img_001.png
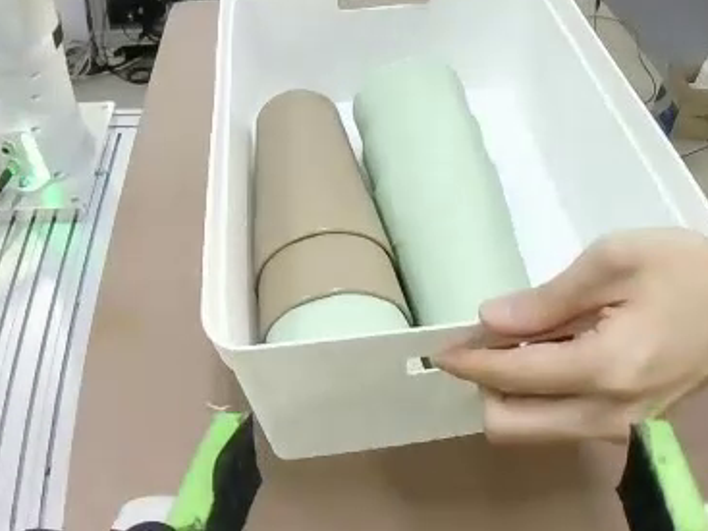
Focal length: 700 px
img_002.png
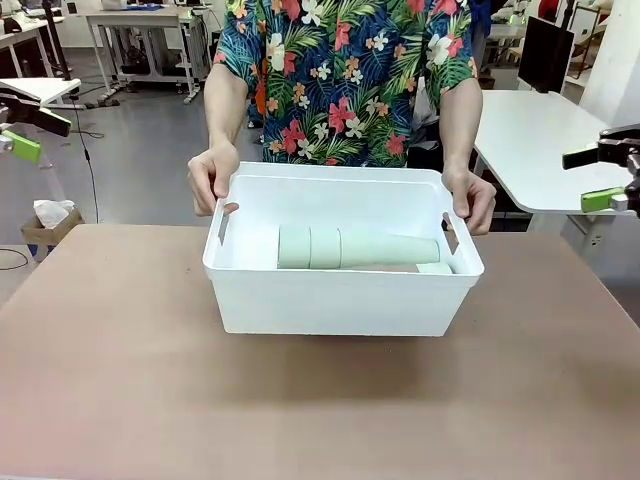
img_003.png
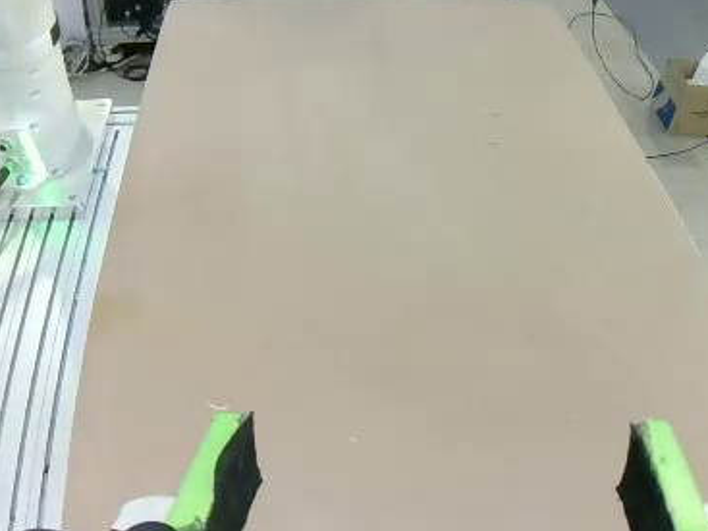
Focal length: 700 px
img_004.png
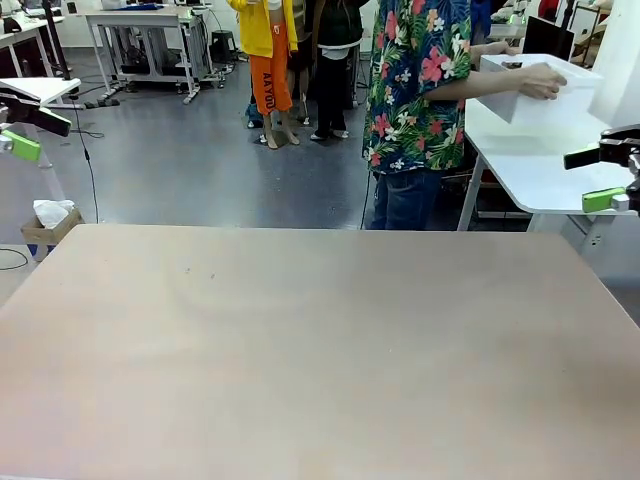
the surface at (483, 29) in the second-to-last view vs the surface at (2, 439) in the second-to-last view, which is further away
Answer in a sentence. Of the surface at (483, 29) in the second-to-last view and the surface at (2, 439) in the second-to-last view, the more distant from the viewpoint is the surface at (483, 29) in the second-to-last view.
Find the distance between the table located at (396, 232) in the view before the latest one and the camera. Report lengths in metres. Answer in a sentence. From the lens, the table located at (396, 232) in the view before the latest one is about 0.670m away.
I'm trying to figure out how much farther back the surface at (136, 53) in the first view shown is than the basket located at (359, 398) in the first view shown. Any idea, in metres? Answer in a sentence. The range offset of the surface at (136, 53) in the first view shown beyond the basket located at (359, 398) in the first view shown is 2.035m.
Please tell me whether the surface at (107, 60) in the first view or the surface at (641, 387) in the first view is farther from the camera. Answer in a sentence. Ranking the surface at (107, 60) in the first view and the surface at (641, 387) in the first view by depth, the farther comes out as the surface at (107, 60) in the first view.
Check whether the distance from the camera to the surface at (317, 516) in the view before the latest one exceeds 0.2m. Yes.
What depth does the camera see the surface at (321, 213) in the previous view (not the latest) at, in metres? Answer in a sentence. The camera is separated from the surface at (321, 213) in the previous view (not the latest) by 0.684m.
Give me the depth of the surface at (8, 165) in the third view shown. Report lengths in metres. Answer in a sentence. Along the camera's viewing axis, the surface at (8, 165) in the third view shown is 0.841m out.
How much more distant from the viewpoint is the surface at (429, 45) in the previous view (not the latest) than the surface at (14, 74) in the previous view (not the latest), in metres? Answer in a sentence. The distance from the camera to the surface at (429, 45) in the previous view (not the latest) minus the distance to the surface at (14, 74) in the previous view (not the latest) comes out to 0.133m.
